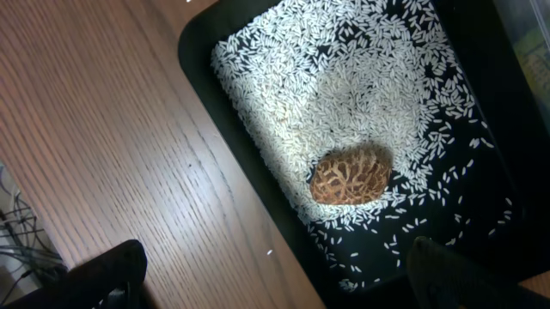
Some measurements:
Left or right: where is the shallow black tray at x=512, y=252 relative to the jaws?
Right
How far forward, along the gripper's axis, is the shallow black tray from the tips of the jaws (meters)?
About 0.096 m
